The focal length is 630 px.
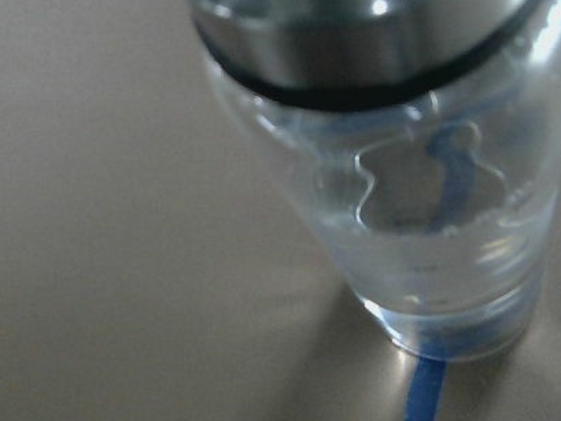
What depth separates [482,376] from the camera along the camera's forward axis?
20.6 centimetres

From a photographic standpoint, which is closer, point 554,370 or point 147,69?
point 554,370

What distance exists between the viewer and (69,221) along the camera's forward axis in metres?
0.28

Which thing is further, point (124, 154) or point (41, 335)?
point (124, 154)

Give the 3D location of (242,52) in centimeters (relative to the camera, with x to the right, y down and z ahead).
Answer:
(-0.8, -3.4, 13.5)

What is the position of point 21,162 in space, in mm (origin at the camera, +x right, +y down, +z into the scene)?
(-123, -23, 298)

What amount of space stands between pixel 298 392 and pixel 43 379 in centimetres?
10.3

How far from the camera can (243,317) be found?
237 mm

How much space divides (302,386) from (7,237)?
15.1 cm

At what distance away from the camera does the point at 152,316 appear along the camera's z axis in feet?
0.81

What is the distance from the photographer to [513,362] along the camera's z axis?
0.20 metres

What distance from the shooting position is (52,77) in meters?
0.31

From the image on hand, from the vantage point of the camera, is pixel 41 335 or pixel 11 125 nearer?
pixel 41 335

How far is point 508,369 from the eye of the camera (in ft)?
0.67

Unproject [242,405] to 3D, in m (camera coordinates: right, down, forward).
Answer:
(-0.013, 0.068, 0.225)

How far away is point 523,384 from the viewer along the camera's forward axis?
7.92 inches

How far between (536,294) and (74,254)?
181 millimetres

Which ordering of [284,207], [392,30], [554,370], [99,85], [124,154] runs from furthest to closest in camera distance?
1. [99,85]
2. [124,154]
3. [284,207]
4. [554,370]
5. [392,30]

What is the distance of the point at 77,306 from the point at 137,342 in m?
0.03

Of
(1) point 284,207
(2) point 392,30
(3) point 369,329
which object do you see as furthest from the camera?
(1) point 284,207

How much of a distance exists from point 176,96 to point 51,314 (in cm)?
10.8

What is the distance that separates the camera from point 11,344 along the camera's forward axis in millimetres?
261

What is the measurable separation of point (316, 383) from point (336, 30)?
13.7cm
